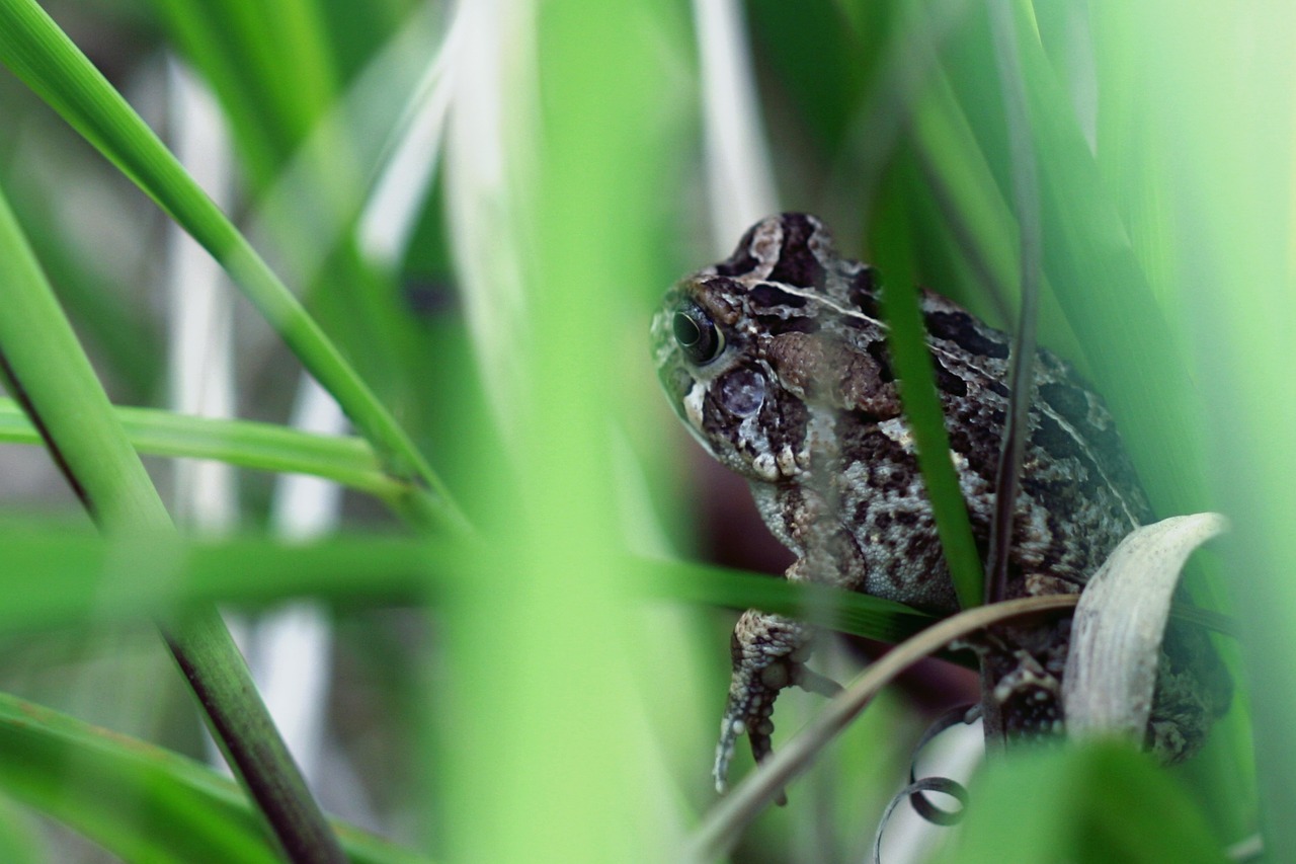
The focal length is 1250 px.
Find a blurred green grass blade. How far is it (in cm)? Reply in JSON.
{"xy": [787, 601], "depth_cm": 11.2}
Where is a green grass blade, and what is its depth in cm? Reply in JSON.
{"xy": [928, 420], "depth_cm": 11.2}
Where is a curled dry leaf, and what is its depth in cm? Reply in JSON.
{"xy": [1128, 627], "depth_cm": 11.2}
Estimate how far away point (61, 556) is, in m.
0.083
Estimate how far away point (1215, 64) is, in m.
0.096
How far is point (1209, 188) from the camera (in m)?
0.096
